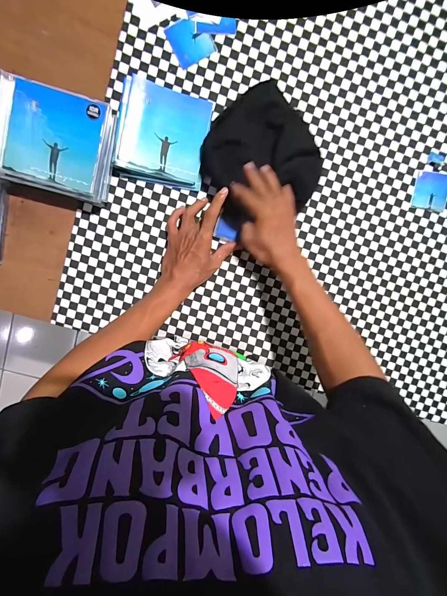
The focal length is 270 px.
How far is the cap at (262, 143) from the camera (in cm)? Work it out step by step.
Edge pixels: (244, 93), (299, 212)
Actual size ≈ 21.1 cm
Size in pixels = √((299 - 244)² + (212 - 93)²) = 131 px
Depth = focal length × actual size / size in pixels = 270 × 21.1 / 131 = 43.5 cm
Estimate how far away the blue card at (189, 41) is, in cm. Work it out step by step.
Edge pixels: (177, 21), (198, 62)
Actual size ≈ 7.1 cm
Size in pixels = √((198 - 177)² + (62 - 21)²) = 46 px
Depth = focal length × actual size / size in pixels = 270 × 7.1 / 46 = 41.7 cm
